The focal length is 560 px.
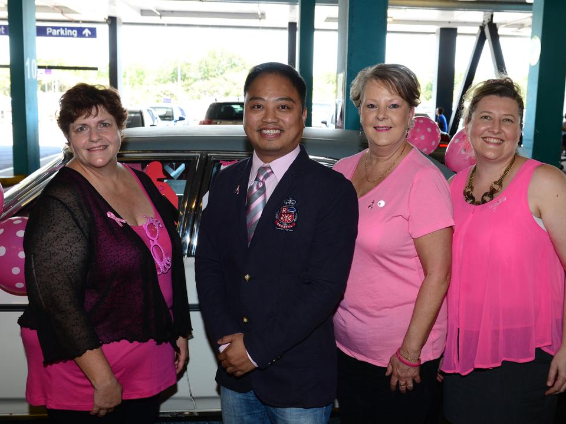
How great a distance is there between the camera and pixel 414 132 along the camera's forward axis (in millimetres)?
3155

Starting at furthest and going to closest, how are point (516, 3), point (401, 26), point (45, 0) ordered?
point (401, 26), point (45, 0), point (516, 3)

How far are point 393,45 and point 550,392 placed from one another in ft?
79.7

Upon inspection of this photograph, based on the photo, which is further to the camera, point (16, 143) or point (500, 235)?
point (16, 143)

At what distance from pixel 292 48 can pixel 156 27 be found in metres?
5.53

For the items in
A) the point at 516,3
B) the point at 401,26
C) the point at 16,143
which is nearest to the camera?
the point at 16,143

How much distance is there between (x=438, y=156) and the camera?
14.1 ft

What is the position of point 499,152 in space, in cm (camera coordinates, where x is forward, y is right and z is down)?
(193, 74, -21)

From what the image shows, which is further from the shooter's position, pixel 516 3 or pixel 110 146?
pixel 516 3

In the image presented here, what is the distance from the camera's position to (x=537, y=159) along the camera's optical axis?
7903 mm

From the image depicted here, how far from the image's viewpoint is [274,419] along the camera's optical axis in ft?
5.81

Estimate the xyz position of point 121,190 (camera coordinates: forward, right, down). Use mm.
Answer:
(1881, -538, -72)

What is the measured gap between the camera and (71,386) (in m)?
1.77

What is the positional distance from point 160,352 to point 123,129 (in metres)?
0.78

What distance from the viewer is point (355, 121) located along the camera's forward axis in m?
6.20

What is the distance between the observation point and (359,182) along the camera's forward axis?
2.00 m

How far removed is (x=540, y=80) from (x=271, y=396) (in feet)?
24.2

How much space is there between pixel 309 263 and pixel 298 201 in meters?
0.19

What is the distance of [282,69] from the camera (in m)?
1.70

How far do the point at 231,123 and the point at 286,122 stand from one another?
11.4 meters

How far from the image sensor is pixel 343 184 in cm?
171

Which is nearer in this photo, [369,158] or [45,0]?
[369,158]

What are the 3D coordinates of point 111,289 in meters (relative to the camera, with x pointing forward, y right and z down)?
(1.74, -0.53, 0.24)
